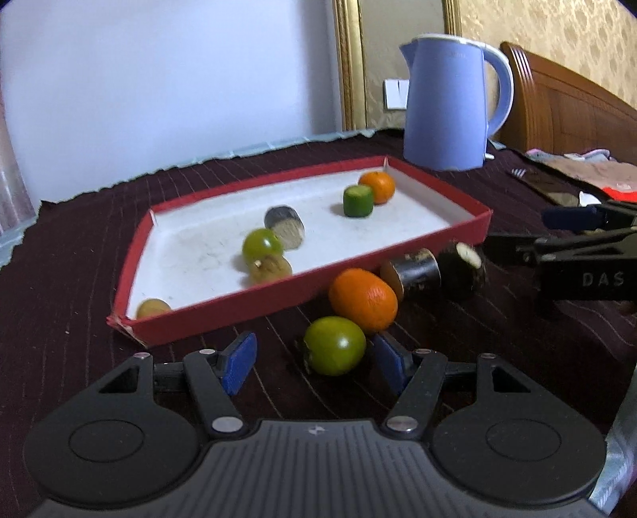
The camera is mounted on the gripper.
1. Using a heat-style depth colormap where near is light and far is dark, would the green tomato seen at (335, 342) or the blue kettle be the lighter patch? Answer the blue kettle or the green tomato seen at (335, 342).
the green tomato
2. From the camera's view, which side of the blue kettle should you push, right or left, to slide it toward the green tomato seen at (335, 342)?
right
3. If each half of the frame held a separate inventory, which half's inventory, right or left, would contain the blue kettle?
right
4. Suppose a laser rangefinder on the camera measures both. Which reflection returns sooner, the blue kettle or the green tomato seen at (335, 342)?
the green tomato
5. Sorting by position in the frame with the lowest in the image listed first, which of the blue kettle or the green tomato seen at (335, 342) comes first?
the green tomato
